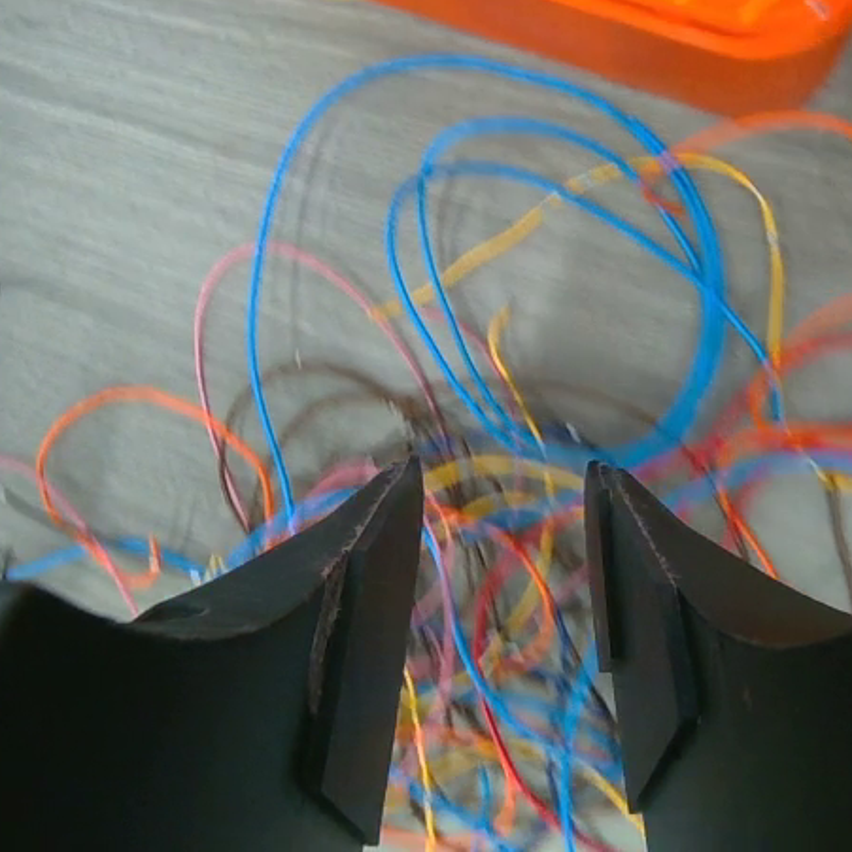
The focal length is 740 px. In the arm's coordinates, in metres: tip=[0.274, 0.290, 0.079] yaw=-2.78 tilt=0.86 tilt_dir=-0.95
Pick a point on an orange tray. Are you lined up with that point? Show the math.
Orange tray: at (739, 40)
Spot straight below the gripper: (569, 452)
Error right in the picture: about 0.044 m
Error up in the picture: about 0.086 m
Picture right, in the arm's axes = (cos(yaw), sin(yaw)) = (cos(-2.78), sin(-2.78)) = (-0.935, -0.354)
Picture up, in the arm's axes = (-sin(yaw), cos(yaw)) = (0.354, -0.935)
Move = error right * picture right + error up * picture up = 0.044 * (-0.935, -0.354) + 0.086 * (0.354, -0.935) = (-0.011, -0.096) m
New position = tip + move = (0.274, 0.290) + (-0.011, -0.096) = (0.263, 0.194) m
Distance to move = sqrt((-0.011)^2 + (-0.096)^2) = 0.097 m
Lined up (within 0.02 m)? 0.097 >= 0.02, so no
